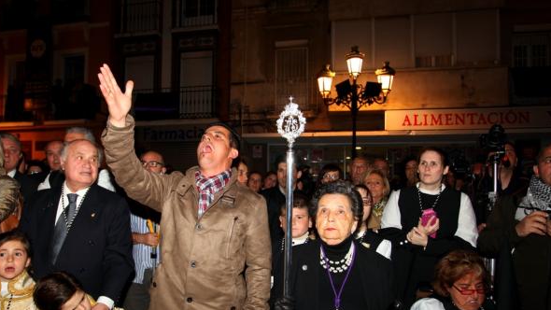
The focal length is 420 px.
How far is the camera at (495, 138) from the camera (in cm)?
412.5
